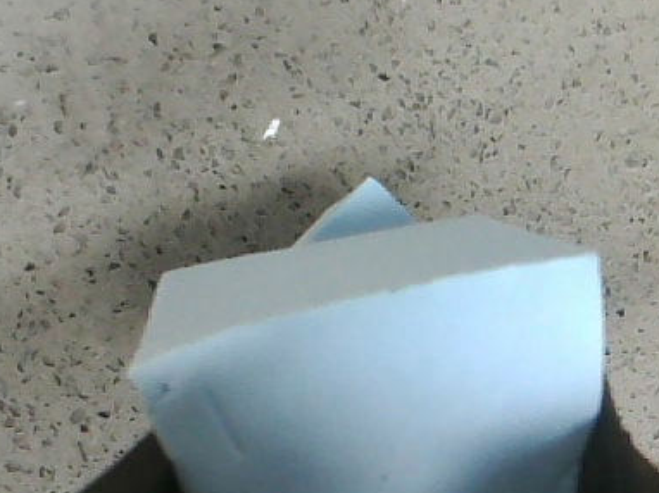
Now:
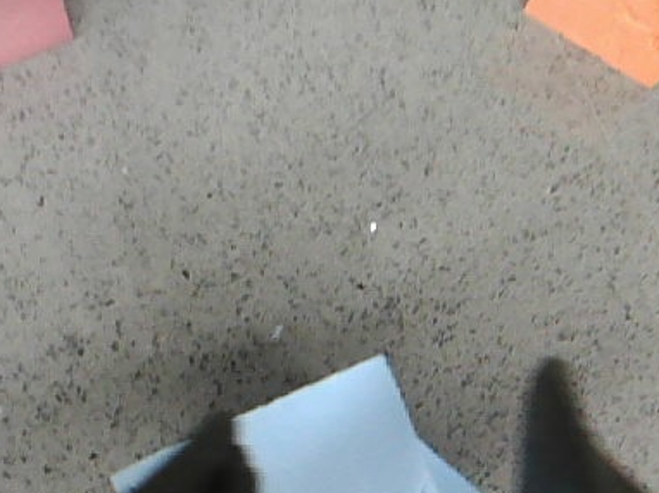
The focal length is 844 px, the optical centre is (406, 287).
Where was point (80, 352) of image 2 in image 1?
[11, 131]
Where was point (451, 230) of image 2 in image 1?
[504, 12]
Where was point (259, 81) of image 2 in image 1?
out of view
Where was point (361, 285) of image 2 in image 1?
[384, 75]
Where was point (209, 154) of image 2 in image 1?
out of view
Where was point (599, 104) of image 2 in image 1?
out of view
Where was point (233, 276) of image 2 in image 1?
[218, 48]
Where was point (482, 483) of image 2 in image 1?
hidden
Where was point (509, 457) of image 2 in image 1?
hidden
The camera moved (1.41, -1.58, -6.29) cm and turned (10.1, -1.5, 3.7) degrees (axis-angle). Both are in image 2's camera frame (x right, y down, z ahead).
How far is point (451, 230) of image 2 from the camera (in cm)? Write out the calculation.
Match in image 1: (504, 12)
Lens distortion: small
Without the rotation = (504, 12) rotated by (-10.1, 1.5, -3.7) degrees = (509, 162)
Shift in y = 162 - 230 = -68 px
Pixels from centre = 162 - 287 = -125 px
Depth = (focal length * move down - pixels from centre * move ahead) / shift = (844 * (-1.58) - (-125) * (-6.29)) / (-68) = (-1333.52 - 786.25) / (-68) = -2119.77 / (-68) = 31.2 cm
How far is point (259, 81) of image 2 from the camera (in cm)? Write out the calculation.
Match in image 1: out of view, so can't triangulate
Depth by eye: about 31.5 cm
